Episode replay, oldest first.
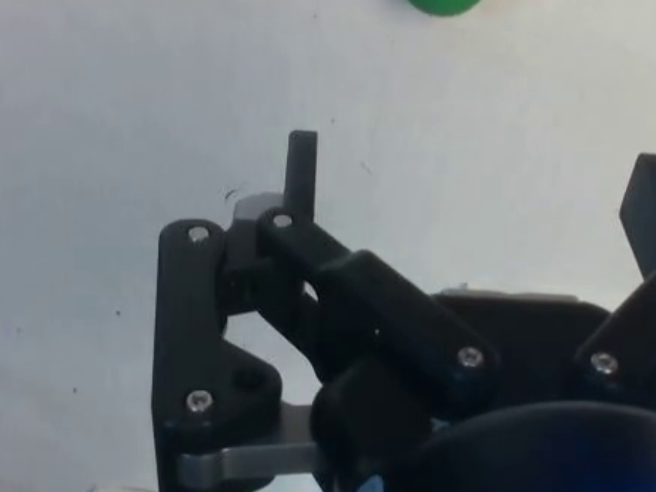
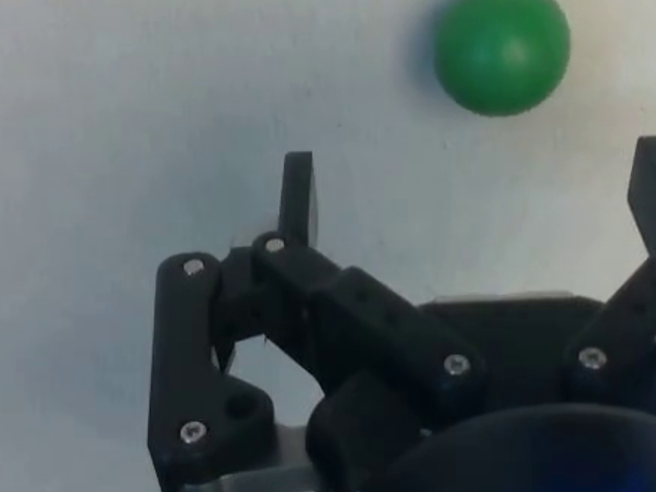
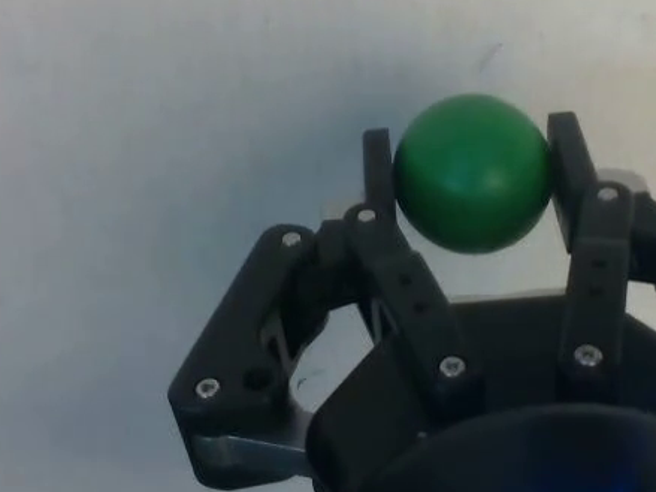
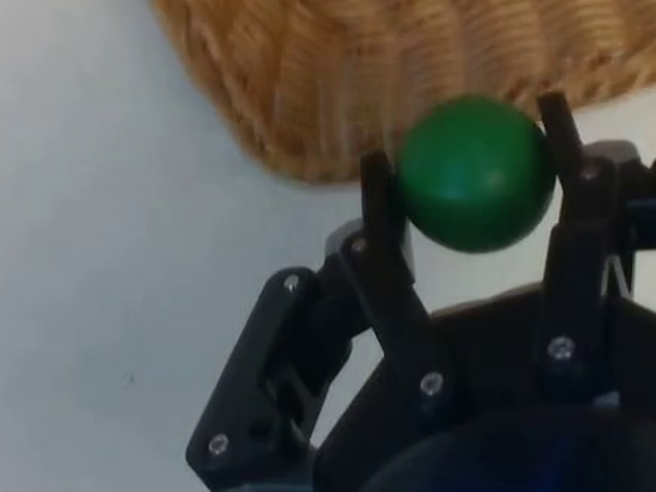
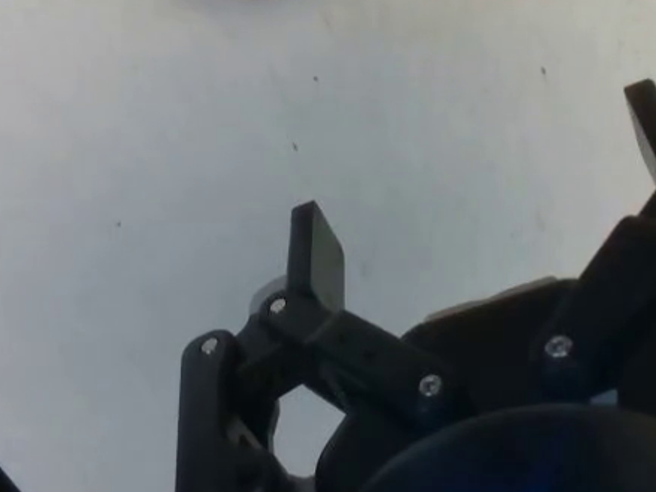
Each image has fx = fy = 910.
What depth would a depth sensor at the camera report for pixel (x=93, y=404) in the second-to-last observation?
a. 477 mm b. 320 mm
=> a
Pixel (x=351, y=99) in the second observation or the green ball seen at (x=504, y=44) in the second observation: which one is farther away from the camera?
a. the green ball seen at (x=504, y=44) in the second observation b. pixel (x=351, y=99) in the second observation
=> b
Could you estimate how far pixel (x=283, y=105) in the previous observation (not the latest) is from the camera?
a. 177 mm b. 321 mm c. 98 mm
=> b
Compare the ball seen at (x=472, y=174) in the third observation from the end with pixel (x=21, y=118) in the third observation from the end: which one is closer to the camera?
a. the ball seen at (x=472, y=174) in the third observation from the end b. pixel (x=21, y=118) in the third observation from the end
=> a
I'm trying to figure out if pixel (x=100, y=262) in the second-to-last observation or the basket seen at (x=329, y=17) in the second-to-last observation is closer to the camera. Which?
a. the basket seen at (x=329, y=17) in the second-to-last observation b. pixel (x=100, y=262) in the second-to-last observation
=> a
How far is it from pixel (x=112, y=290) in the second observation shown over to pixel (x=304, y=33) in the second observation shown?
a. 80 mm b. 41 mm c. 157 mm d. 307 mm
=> c
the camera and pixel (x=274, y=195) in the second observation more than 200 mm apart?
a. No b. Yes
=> b
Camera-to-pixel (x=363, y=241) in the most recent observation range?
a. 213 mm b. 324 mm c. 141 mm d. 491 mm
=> d
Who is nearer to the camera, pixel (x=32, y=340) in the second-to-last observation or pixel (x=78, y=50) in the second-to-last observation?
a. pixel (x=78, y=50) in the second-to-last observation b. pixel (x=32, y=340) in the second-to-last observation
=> a
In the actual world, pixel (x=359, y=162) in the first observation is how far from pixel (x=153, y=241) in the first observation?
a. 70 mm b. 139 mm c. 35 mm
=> b
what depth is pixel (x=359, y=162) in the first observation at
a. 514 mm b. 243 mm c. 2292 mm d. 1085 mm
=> a
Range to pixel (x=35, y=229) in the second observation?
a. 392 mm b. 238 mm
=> a
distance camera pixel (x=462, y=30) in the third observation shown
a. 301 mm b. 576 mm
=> a
